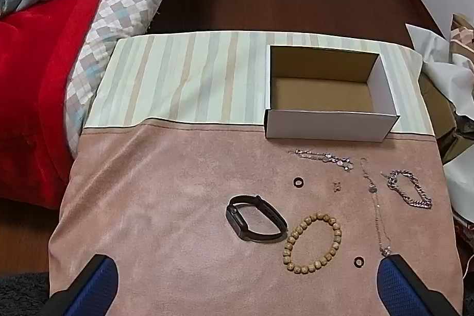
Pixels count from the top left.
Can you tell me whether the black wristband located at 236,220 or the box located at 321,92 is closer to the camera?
Should be the black wristband.

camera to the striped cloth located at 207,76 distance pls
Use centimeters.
About 49.4 cm from the camera.

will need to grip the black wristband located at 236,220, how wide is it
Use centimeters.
I'd estimate 7.2 cm.

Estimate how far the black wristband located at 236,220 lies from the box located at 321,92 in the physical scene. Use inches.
~9.7 in

